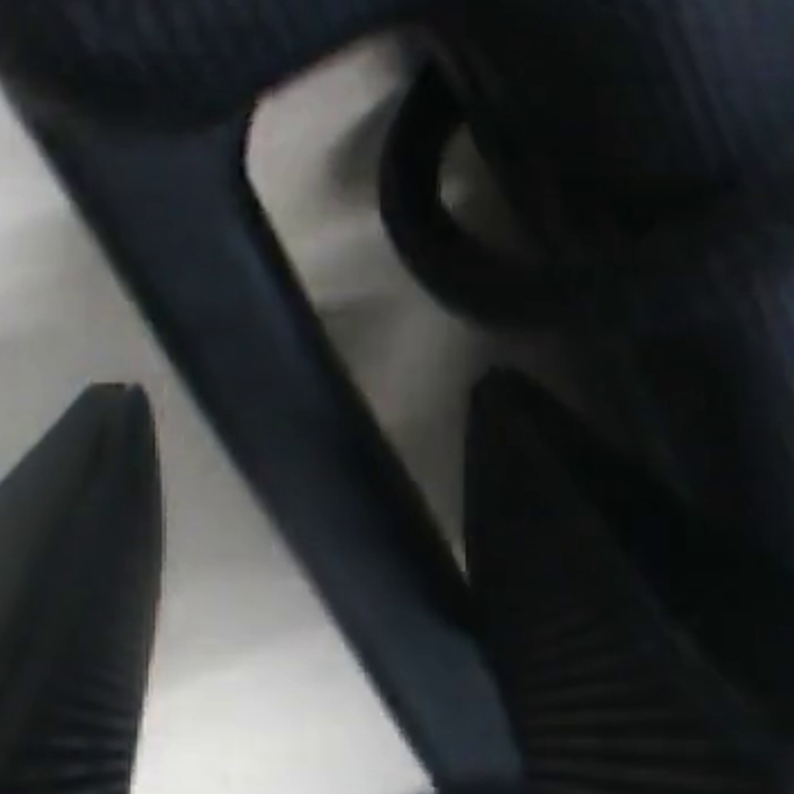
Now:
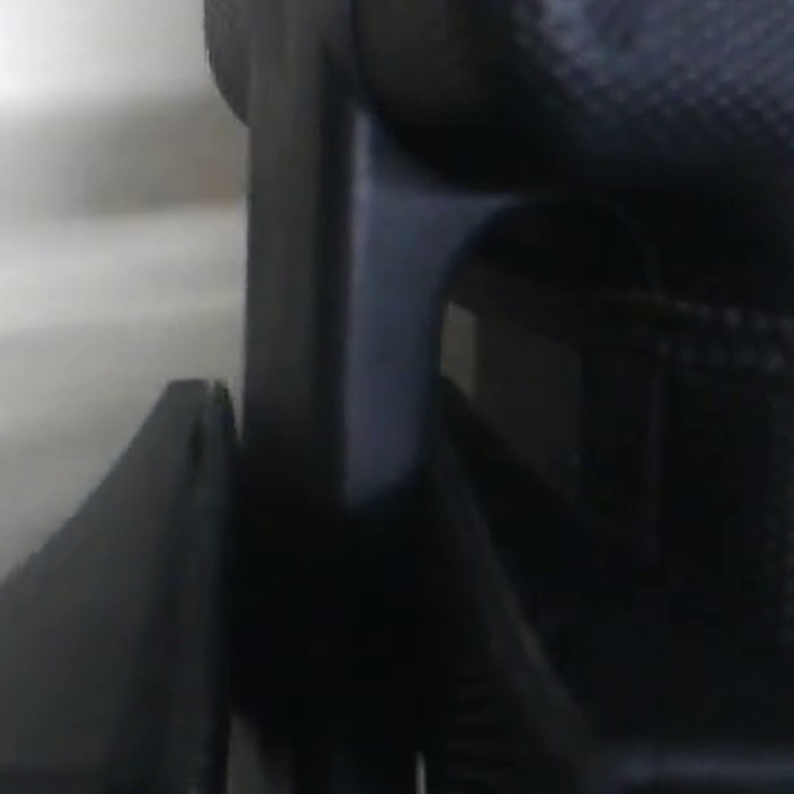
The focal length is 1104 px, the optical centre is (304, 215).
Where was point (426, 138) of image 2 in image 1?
moved
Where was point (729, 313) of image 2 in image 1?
moved
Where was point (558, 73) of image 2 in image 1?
moved
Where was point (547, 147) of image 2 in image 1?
moved
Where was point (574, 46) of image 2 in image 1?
moved
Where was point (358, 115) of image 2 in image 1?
moved
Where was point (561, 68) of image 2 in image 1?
moved
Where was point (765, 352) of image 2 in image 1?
moved
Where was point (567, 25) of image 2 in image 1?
moved
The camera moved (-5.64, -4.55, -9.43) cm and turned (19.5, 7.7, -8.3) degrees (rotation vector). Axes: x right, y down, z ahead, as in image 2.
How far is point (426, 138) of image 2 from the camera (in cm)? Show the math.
In image 1: it moved, so can't triangulate
Depth by eye ≈ 8.7 cm
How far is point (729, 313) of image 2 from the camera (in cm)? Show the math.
In image 1: it moved, so can't triangulate
Depth by eye ≈ 9.3 cm
